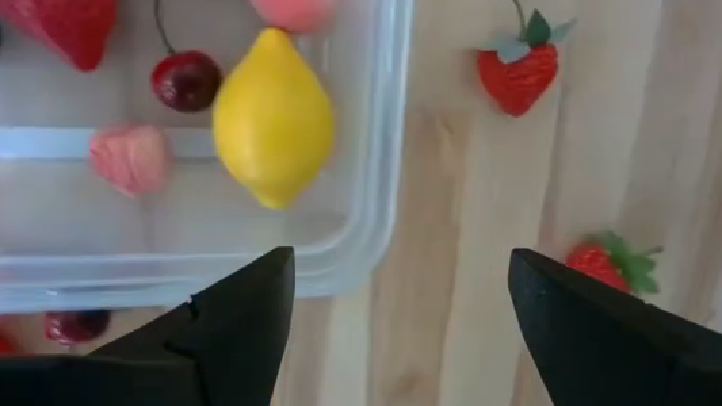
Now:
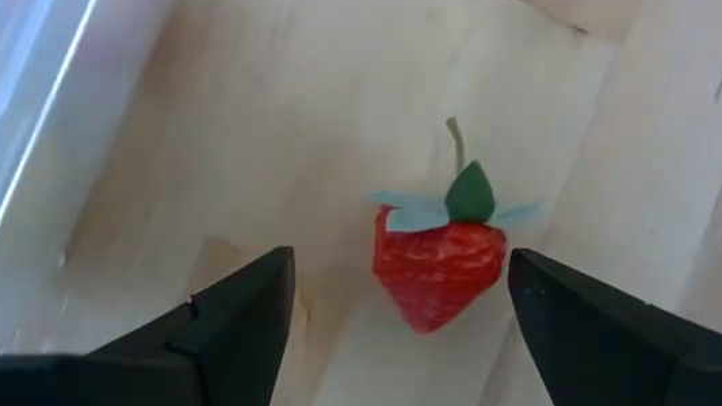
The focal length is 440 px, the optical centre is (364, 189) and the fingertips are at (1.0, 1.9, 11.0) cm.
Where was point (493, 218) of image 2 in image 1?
[550, 39]
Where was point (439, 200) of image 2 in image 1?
[515, 41]
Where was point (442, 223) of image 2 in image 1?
[526, 52]
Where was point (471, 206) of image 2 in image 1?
[538, 36]
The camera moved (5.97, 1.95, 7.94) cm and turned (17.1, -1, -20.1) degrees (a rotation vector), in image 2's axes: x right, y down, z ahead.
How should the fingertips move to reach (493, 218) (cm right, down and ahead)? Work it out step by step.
In image 1: (550, 39)
Lens distortion: small
Without the rotation = (550, 39) rotated by (-17.1, 1, 20.1) degrees = (570, 244)
Shift in x = 570 - 493 = 77 px
Pixels from centre = 570 - 364 = 206 px
Depth = (focal length * move right - pixels from centre * move ahead) / shift = (440 * 5.97 - 206 * 7.94) / 77 = (2626.8 - 1635.64) / 77 = 991.16 / 77 = 12.9 cm
Right of the camera = (x - centre x) * depth / focal length = (493 - 364) * 12.9 / 440 = 3.8 cm
Down from the camera = (y - centre y) * depth / focal length = (218 - 189) * 12.9 / 440 = 0.9 cm
Offset = (right, down, depth) - fingertips = (3.8, 0.9, 12.9) - (1.0, 1.9, 11.0) = (2.8, -1.0, 1.9) cm
Between the fingers? no
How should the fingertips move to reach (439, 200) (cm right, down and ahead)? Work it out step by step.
In image 1: (515, 41)
Lens distortion: small
Without the rotation = (515, 41) rotated by (-17.1, 1, 20.1) degrees = (536, 234)
Shift in x = 536 - 439 = 97 px
Pixels from centre = 536 - 364 = 172 px
Depth = (focal length * move right - pixels from centre * move ahead) / shift = (440 * 5.97 - 172 * 7.94) / 97 = (2626.8 - 1365.68) / 97 = 1261.12 / 97 = 13.0 cm
Right of the camera = (x - centre x) * depth / focal length = (439 - 364) * 13.0 / 440 = 2.2 cm
Down from the camera = (y - centre y) * depth / focal length = (200 - 189) * 13.0 / 440 = 0.3 cm
Offset = (right, down, depth) - fingertips = (2.2, 0.3, 13.0) - (1.0, 1.9, 11.0) = (1.2, -1.6, 2.0) cm
Between the fingers? no
